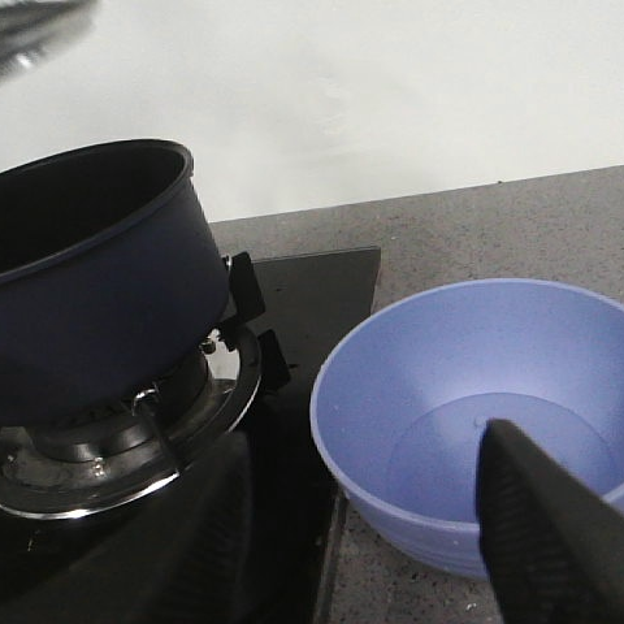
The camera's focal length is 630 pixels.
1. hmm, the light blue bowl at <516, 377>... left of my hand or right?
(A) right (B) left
A
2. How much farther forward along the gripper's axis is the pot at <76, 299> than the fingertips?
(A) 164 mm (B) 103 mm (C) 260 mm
A
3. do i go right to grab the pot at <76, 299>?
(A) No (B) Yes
A
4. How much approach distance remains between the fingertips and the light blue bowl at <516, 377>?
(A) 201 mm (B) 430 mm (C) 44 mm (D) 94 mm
A
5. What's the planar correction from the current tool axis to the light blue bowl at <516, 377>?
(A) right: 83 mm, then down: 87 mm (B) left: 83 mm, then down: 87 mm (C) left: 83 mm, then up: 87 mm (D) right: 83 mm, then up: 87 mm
A
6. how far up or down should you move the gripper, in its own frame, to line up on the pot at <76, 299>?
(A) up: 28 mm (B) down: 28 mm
B
